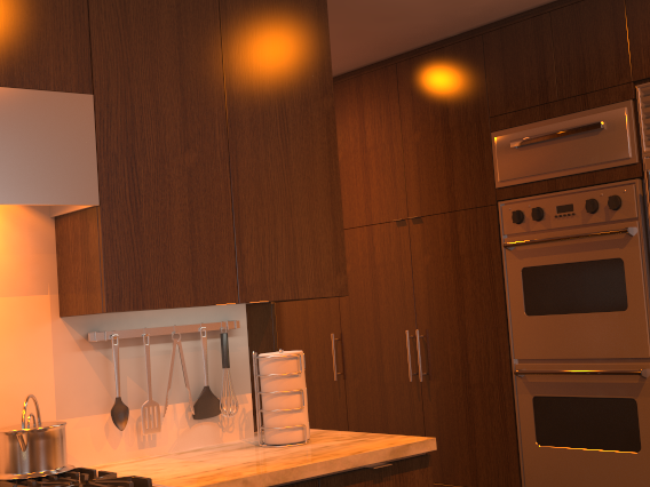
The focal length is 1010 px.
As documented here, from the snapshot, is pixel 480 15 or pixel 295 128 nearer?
pixel 295 128

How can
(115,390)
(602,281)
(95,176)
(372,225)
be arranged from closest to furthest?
(95,176) < (115,390) < (602,281) < (372,225)

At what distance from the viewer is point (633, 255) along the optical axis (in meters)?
4.00

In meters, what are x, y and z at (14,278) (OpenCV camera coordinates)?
(-0.91, 0.10, 3.06)

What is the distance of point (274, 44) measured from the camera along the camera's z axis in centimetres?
335

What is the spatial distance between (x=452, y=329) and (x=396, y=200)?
738 millimetres

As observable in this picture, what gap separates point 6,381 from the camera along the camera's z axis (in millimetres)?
3015

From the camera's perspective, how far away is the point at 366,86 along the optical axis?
5284 mm

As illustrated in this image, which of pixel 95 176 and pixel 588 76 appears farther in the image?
pixel 588 76

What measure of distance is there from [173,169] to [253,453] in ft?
2.94

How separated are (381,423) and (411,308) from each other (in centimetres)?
65

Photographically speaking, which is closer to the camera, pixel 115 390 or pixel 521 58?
pixel 115 390

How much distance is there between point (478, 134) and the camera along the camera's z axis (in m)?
4.66

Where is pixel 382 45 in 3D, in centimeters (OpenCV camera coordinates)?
(28, -97, 493)

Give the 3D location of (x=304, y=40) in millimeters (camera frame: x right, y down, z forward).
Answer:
(-67, -686, 3427)

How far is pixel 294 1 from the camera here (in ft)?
11.2

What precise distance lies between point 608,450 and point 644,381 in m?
0.35

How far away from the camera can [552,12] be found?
4.31 meters

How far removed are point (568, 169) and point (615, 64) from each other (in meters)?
0.48

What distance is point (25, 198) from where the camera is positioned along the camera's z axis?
9.11 feet

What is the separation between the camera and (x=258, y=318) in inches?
147

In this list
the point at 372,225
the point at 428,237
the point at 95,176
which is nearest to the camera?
the point at 95,176

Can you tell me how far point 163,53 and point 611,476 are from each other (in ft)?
8.13
